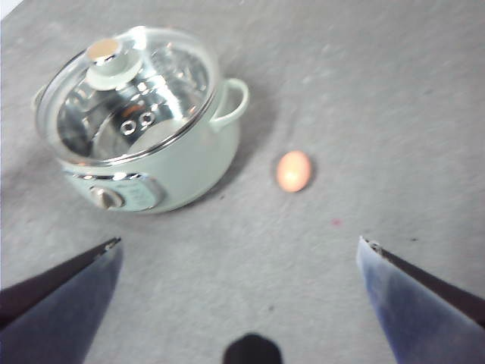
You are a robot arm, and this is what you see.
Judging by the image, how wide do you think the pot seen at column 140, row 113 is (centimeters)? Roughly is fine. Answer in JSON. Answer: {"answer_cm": 24}
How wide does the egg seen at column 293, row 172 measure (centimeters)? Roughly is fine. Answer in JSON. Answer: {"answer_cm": 4}
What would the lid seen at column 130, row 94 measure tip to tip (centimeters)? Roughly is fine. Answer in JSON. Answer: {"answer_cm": 22}
